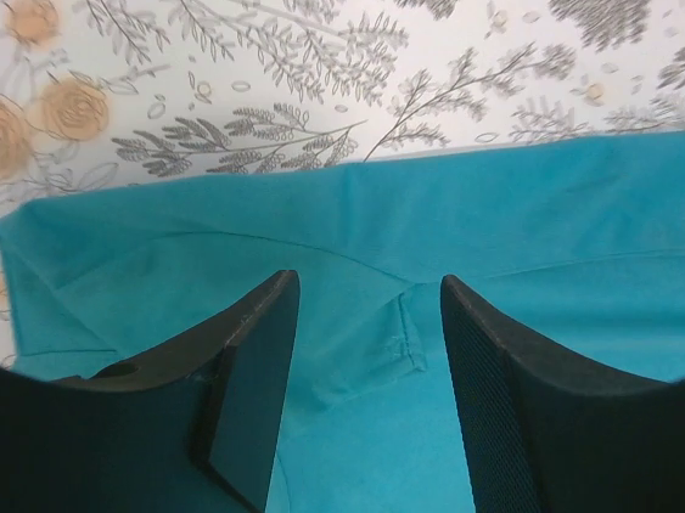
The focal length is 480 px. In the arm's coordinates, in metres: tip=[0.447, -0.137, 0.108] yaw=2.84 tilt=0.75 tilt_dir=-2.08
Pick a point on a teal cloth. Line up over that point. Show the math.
Teal cloth: pixel (624, 246)
Where the gripper would land: (333, 237)
Error right in the picture ≈ 0.161 m
Error up in the picture ≈ -0.008 m
Picture right, in the arm's axes = (cos(yaw), sin(yaw)) = (cos(2.84), sin(2.84)) = (-0.955, 0.297)
Picture up, in the arm's axes = (-sin(yaw), cos(yaw)) = (-0.297, -0.955)
Move = error right × picture right + error up × picture up = 0.161 × (-0.955, 0.297) + (-0.008) × (-0.297, -0.955) = (-0.151, 0.055) m
Goal = tip + move = (0.447, -0.137) + (-0.151, 0.055) = (0.296, -0.082) m
Distance to move = √((-0.151)² + 0.055²) = 0.161 m
Lined up to begin with (within 0.02 m)? 0.161 ≥ 0.02, so no
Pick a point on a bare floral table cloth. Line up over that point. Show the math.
Bare floral table cloth: pixel (158, 54)
Where the gripper would land: (333, 237)
Error right in the picture ≈ -0.078 m
Error up in the picture ≈ 0.085 m
Picture right, in the arm's axes = (cos(yaw), sin(yaw)) = (cos(2.84), sin(2.84)) = (-0.955, 0.297)
Picture up, in the arm's axes = (-sin(yaw), cos(yaw)) = (-0.297, -0.955)
Move = error right × picture right + error up × picture up = -0.078 × (-0.955, 0.297) + 0.085 × (-0.297, -0.955) = (0.049, -0.104) m
Goal = tip + move = (0.447, -0.137) + (0.049, -0.104) = (0.496, -0.241) m
Distance to move = √(0.049² + (-0.104)²) = 0.115 m
Lined up to begin with (within 0.02 m)? 0.115 ≥ 0.02, so no
